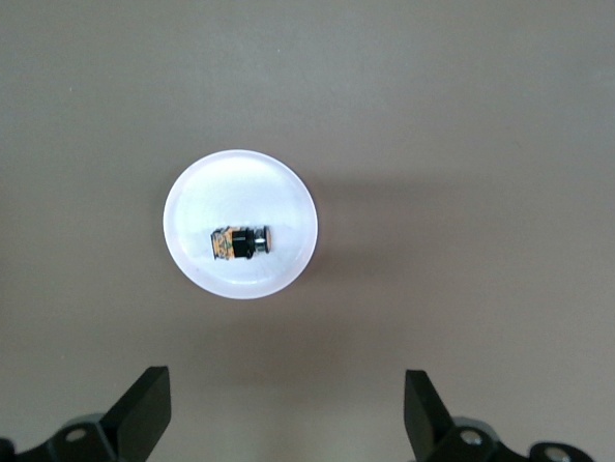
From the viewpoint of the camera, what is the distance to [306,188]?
495 mm

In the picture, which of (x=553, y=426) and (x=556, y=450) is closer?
(x=556, y=450)

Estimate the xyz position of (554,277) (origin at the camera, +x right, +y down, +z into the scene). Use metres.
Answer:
(0.330, 0.062, 0.523)

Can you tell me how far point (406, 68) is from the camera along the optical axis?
18.17 inches

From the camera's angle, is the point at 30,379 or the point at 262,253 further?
the point at 30,379

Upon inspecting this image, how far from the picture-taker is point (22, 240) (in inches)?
19.85

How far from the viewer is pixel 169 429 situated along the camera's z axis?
56.8cm

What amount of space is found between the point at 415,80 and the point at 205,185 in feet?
0.914

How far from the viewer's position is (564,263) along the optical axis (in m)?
0.519

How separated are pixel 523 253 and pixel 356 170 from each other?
0.247 meters

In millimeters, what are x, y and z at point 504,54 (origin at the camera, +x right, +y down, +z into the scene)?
(229, -205, 458)

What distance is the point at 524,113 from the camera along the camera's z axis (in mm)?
474

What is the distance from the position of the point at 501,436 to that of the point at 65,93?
0.734 m

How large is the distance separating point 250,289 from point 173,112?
23.2 centimetres

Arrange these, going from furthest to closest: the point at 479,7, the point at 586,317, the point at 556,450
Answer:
the point at 586,317 > the point at 479,7 > the point at 556,450

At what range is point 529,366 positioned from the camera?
55.1cm

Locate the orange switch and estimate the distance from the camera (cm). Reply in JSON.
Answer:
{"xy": [240, 243], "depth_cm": 47.7}

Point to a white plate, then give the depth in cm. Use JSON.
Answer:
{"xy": [196, 205], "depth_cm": 49.3}

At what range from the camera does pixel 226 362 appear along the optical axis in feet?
1.795
